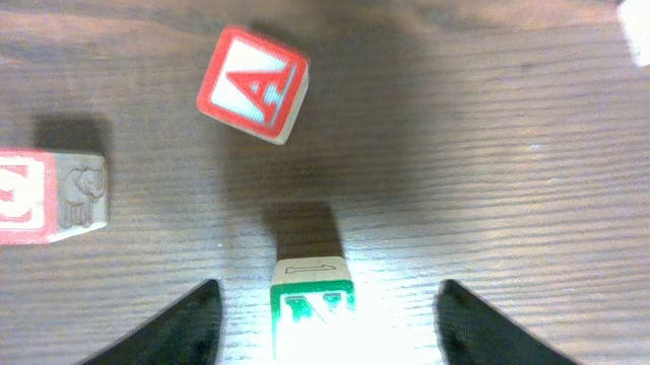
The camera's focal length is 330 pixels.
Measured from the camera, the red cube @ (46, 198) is 11 cm away.
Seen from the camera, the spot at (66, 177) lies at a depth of 11 cm.
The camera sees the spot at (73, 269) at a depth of 14 cm.
